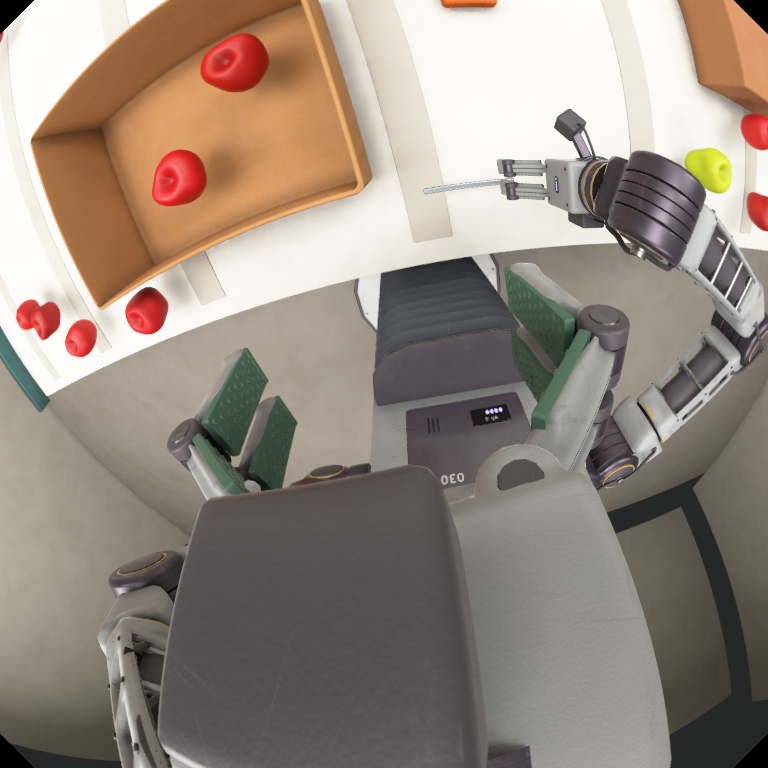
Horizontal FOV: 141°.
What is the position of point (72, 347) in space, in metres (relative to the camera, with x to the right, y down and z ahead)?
(-0.874, -0.102, 0.562)

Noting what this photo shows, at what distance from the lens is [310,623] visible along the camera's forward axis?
2.0cm

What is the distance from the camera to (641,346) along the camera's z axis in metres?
1.600

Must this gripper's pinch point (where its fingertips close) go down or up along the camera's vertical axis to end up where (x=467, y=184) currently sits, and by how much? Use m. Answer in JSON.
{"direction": "up", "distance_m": 0.359}

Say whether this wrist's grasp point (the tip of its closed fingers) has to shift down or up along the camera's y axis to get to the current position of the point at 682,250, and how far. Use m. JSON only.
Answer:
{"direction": "up", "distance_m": 0.087}

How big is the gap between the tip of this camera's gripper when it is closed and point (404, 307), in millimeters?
528

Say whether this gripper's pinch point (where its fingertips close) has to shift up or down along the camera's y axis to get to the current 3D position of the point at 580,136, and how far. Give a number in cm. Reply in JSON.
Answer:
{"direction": "up", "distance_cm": 23.1}

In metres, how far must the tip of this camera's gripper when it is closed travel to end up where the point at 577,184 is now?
0.271

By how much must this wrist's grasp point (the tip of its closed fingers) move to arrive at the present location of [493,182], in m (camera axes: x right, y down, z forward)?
(0.206, -0.367, 0.345)

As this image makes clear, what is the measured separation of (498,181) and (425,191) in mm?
144

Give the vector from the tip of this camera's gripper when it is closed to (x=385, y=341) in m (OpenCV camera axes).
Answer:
(0.002, -0.065, 0.438)

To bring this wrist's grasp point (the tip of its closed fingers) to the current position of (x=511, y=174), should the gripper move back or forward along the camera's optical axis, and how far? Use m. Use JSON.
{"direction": "forward", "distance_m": 0.155}

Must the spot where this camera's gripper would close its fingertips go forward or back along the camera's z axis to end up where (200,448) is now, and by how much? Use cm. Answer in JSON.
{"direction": "back", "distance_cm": 5.2}

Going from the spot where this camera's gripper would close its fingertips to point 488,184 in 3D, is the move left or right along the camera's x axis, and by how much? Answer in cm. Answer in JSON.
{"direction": "right", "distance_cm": 19.6}

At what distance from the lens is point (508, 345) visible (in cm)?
50.7

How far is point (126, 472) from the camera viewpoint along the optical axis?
2867mm

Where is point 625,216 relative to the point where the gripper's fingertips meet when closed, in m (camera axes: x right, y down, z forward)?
(0.178, -0.111, 0.024)

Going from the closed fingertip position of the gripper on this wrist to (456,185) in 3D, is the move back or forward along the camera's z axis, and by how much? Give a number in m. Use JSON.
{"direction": "forward", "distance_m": 0.355}
